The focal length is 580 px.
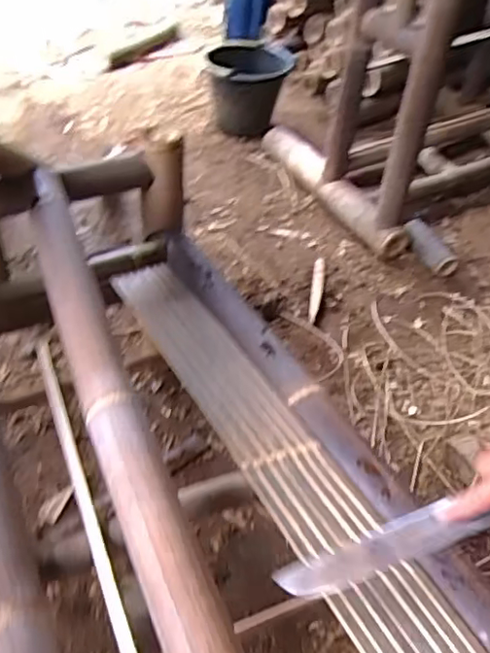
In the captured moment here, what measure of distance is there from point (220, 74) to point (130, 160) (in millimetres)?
978

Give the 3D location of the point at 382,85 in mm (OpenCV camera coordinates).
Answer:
(408, -720, 2058)

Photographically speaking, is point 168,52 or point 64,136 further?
point 168,52

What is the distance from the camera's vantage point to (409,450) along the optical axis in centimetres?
116.4

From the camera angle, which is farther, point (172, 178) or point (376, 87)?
point (376, 87)

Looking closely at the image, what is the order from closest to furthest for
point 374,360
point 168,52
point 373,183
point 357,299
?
point 374,360 < point 357,299 < point 373,183 < point 168,52

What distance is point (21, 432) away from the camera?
1109 millimetres

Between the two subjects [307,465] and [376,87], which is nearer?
[307,465]

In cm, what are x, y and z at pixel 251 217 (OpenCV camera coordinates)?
(0.9, -29.1, 173.9)

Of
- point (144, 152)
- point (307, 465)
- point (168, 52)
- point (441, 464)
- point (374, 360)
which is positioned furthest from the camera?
point (168, 52)

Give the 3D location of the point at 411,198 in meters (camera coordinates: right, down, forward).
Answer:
(0.448, -0.332, 1.785)

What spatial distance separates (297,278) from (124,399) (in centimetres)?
96.8

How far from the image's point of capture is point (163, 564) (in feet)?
1.658

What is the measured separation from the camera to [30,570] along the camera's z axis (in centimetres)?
57.8

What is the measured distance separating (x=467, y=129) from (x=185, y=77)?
1.016 meters

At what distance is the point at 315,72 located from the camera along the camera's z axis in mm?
2165

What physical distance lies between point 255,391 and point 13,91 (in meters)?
1.907

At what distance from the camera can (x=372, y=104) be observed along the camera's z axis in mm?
2065

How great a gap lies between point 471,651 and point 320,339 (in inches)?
34.42

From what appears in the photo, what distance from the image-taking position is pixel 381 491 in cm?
70.5

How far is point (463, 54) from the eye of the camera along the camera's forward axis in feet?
6.716

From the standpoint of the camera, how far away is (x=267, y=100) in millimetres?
1948

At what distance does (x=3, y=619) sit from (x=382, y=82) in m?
1.951
